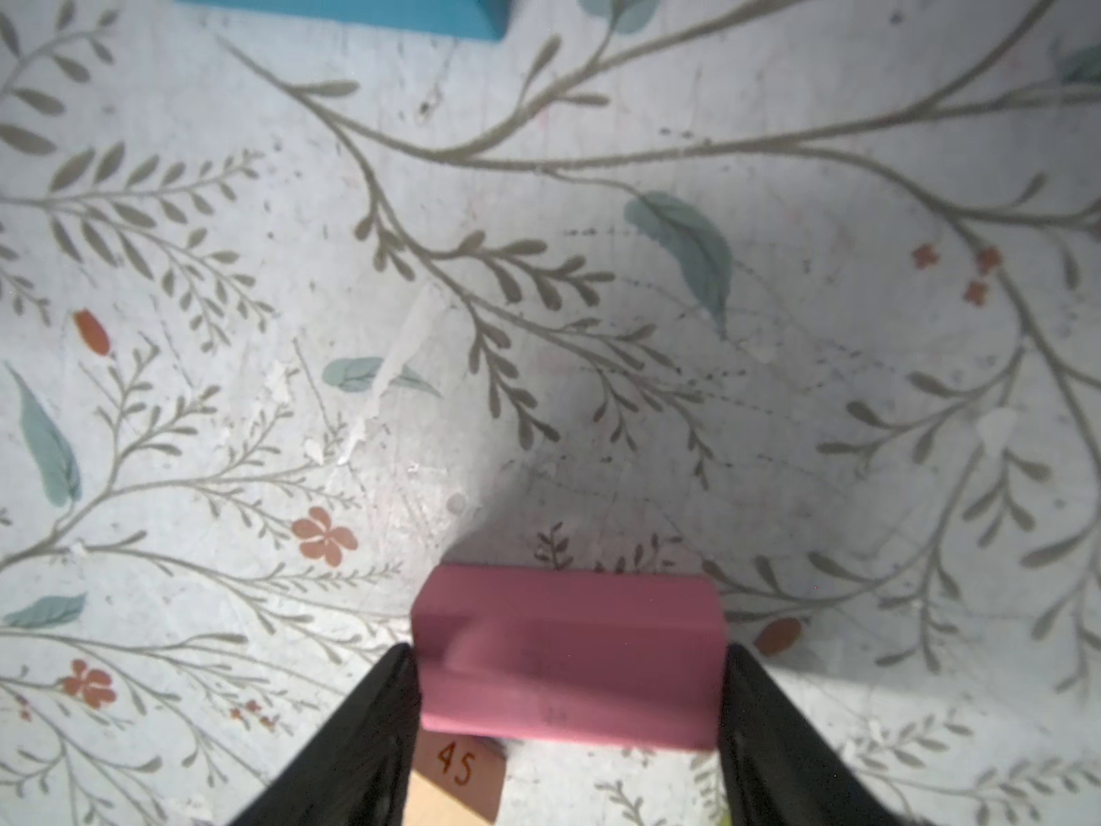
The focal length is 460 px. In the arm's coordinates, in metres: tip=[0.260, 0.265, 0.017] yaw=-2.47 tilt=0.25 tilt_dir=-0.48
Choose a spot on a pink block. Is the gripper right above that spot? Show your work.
Pink block: pixel (553, 655)
Going straight down, the gripper lands at: (575, 669)
Gap right in the picture ≈ -0.003 m
Gap up in the picture ≈ 0.009 m
Picture right, in the arm's axes = (cos(yaw), sin(yaw)) = (cos(-2.47), sin(-2.47)) = (-0.783, -0.622)
Picture up, in the arm's axes = (-sin(yaw), cos(yaw)) = (0.622, -0.783)
Move = gap right × picture right + gap up × picture up = -0.003 × (-0.783, -0.622) + 0.009 × (0.622, -0.783) = (0.008, -0.005) m
New position = tip + move = (0.260, 0.265) + (0.008, -0.005) = (0.268, 0.260) m
Length of the move = √(0.008² + (-0.005)²) = 0.009 m
Lined up (within 0.02 m)? 0.009 < 0.02, so yes
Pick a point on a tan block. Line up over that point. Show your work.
Tan block: pixel (457, 778)
Going straight down, the gripper lands at: (575, 669)
Gap right in the picture ≈ -0.027 m
Gap up in the picture ≈ -0.032 m
Picture right, in the arm's axes = (cos(yaw), sin(yaw)) = (cos(-2.47), sin(-2.47)) = (-0.783, -0.622)
Picture up, in the arm's axes = (-sin(yaw), cos(yaw)) = (0.622, -0.783)
Move = gap right × picture right + gap up × picture up = -0.027 × (-0.783, -0.622) + (-0.032) × (0.622, -0.783) = (0.001, 0.042) m
New position = tip + move = (0.260, 0.265) + (0.001, 0.042) = (0.261, 0.307) m
Length of the move = √(0.001² + 0.042²) = 0.042 m
Lined up before moving (within 0.02 m)? 0.042 ≥ 0.02, so no
